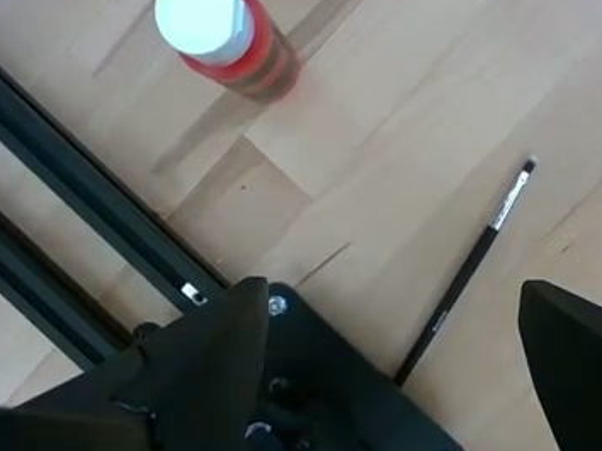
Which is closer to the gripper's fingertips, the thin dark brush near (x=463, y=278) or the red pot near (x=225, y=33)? The red pot.
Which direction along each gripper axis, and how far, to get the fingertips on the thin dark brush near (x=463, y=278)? Right by 1.9 inches / down by 2.7 inches / forward by 5.6 inches.
